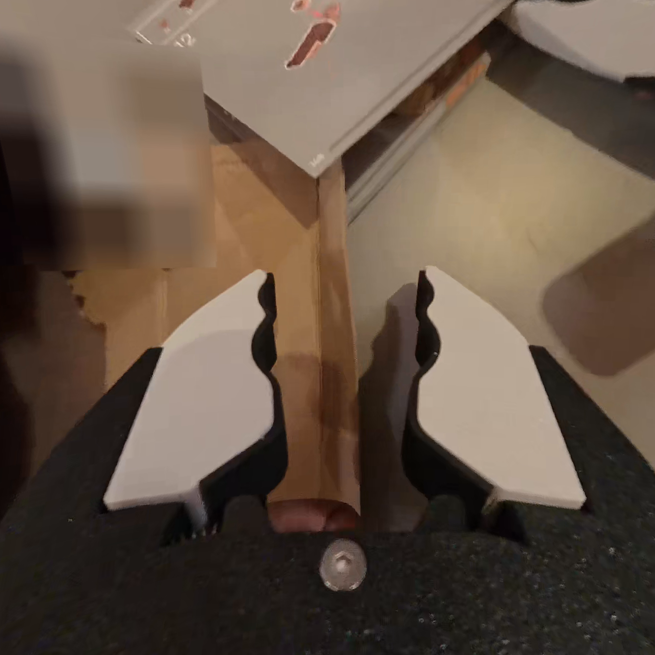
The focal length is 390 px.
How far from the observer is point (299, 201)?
0.540 feet

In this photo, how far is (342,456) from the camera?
158 mm

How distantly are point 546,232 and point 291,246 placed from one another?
0.105 metres

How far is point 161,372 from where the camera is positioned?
8.7cm

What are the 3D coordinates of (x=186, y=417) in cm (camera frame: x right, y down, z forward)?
(-2.7, 1.7, 7.7)

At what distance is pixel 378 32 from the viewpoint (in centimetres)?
14.0

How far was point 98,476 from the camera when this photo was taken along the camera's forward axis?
6.8 centimetres

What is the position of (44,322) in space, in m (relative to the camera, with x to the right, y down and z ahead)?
(-0.130, -0.003, 0.188)

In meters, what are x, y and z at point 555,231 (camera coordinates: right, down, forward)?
(0.092, -0.039, 0.148)

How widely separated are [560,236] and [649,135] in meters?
0.051

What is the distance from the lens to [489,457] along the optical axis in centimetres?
6.7

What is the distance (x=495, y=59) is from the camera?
0.485ft

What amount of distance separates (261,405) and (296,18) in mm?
160

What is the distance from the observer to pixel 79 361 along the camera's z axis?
18.6cm

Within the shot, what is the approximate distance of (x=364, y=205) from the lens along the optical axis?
16.1 centimetres

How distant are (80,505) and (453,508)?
58 millimetres
